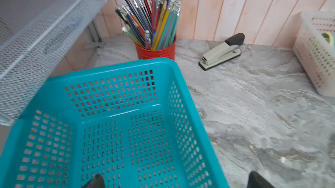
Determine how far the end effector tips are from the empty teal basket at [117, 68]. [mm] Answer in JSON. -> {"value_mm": 230}
